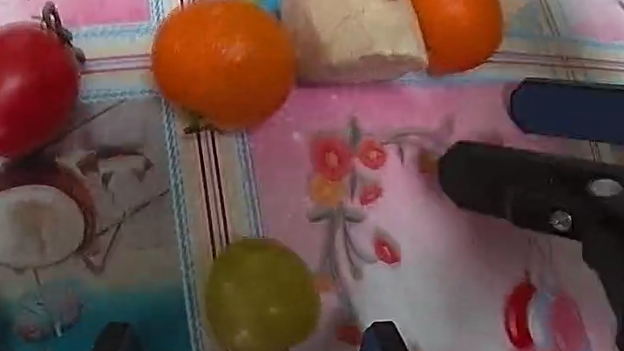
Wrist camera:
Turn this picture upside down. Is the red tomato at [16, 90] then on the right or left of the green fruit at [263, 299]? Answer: right
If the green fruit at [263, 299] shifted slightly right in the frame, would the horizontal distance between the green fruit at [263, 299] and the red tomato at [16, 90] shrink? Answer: no
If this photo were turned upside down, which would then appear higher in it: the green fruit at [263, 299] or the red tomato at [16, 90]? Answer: the green fruit
